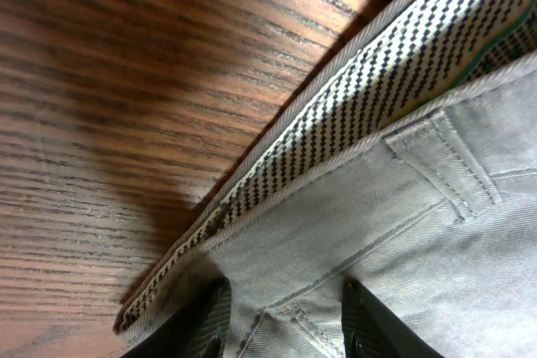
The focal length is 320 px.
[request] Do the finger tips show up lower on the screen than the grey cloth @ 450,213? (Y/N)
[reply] Y.
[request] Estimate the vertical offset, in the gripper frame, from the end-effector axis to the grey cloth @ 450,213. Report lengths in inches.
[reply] Up: 0.8 inches.
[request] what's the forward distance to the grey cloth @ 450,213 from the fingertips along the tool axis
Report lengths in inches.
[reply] 0.5 inches.
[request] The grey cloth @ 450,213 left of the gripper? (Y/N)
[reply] N.
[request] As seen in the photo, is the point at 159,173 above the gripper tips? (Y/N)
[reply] Y.
